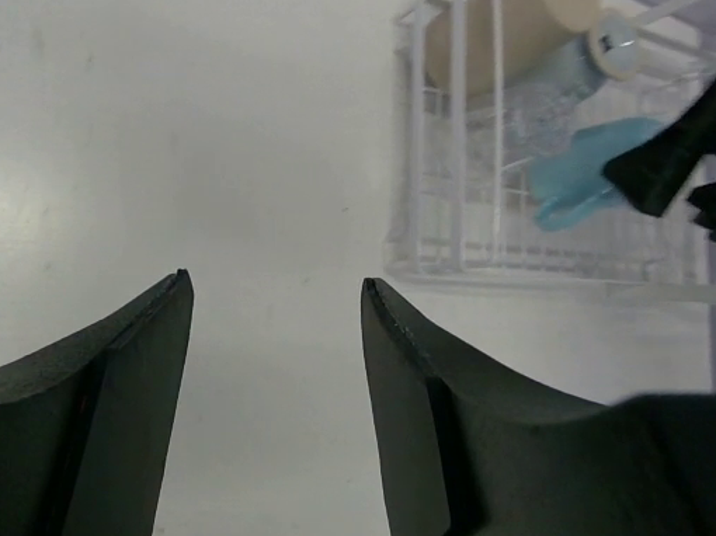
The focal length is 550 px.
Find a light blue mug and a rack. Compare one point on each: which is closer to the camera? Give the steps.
Light blue mug: at (569, 187), depth: about 50.3 cm
Rack: at (482, 194), depth: about 57.9 cm
Depths: 50.3 < 57.9
Closer to the camera: light blue mug
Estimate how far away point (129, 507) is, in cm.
10.0
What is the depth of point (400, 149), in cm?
53.8
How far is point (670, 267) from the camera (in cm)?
69.8
